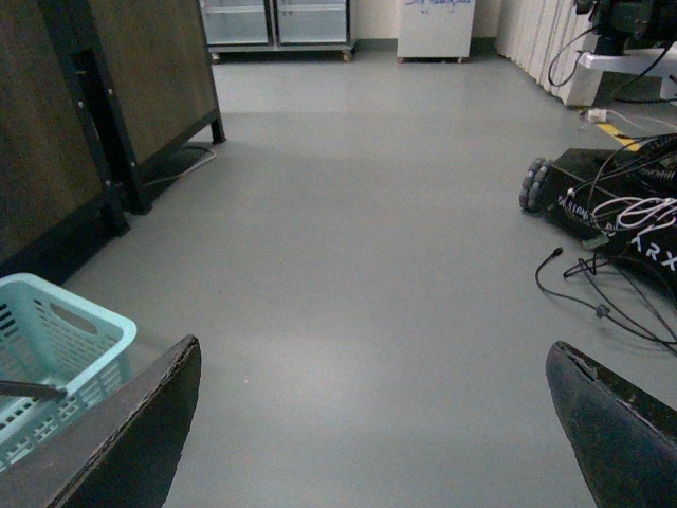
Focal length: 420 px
**distance from camera to the basket at x=63, y=329? No need to be exact. Tell me briefly.**
666 mm or so.

**How far back from the lens is the point at x=132, y=446? No need to be exact. Tell me briefly.**
Depth: 71 mm.

**Say the depth of the point at x=101, y=377. No need to be exact. Tell me briefly.**
541 mm, roughly.

**How far into the scene is the point at x=116, y=218, counting from the camera? No need to be exact. Tell me briefly.**
Looks like 1165 mm.

**Would you say the point at x=41, y=456 sits under 30 mm away from the camera?**
No.

**Which has the larger depth value, the point at x=579, y=308 or the point at x=110, y=204? Tell me briefly.**
Looks like the point at x=110, y=204.

